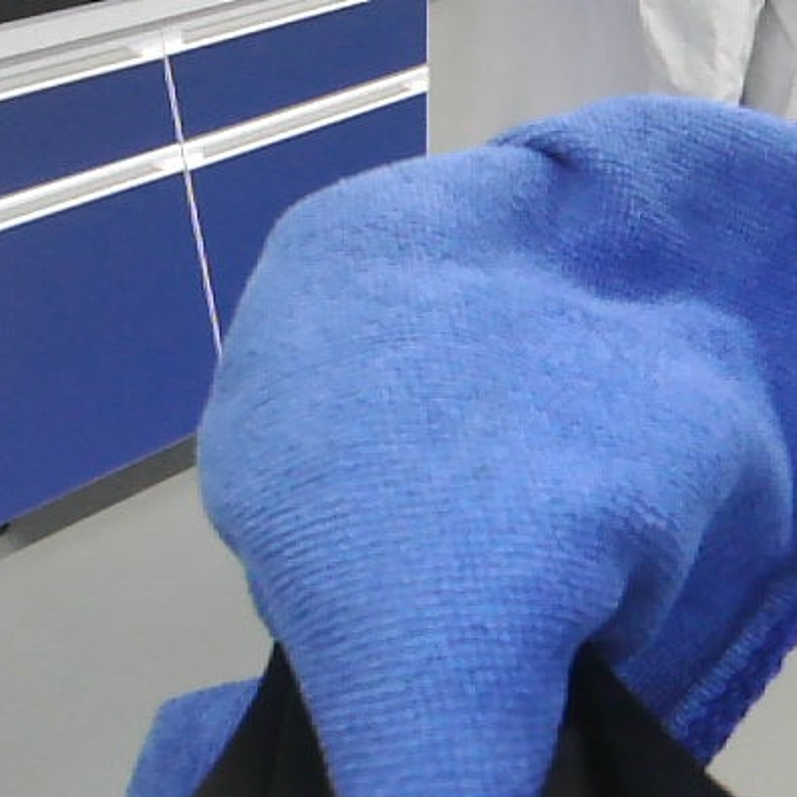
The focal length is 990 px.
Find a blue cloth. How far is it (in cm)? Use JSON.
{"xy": [556, 383], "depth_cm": 10.8}
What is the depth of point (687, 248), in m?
0.125
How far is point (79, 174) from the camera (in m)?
1.193
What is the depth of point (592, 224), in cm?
11.9
